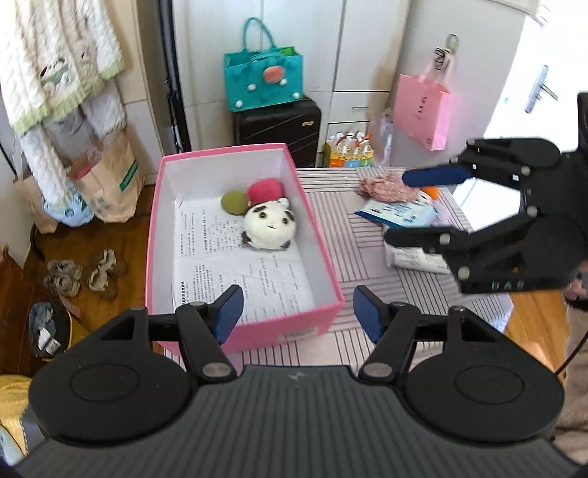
At what distance from the camera does the point at (107, 149) appear?
a: 1.643 metres
b: 0.894 metres

b

How far is the striped cloth located at (397, 294) from me, looking through this camera?
a: 0.394 metres
b: 0.681 metres

a

Please determine whether the green ball located at (234, 202) is closer to the camera than the point at (377, 138).
a: No
b: Yes

b

Estimate the real-world distance between the red pom-pom located at (265, 189) and the pink box located at (323, 257).
a: 0.197 metres
b: 0.398 metres
c: 0.280 metres
d: 0.566 metres

a

So how far away from us is the pink scrunchie located at (382, 186) in this picture?
a: 0.471 metres
b: 0.908 metres
c: 0.244 metres

a

What's the length of the vector from the point at (400, 62) to the pink scrunchie located at (382, 186)?
a: 1.079 metres
b: 2.322 metres

a

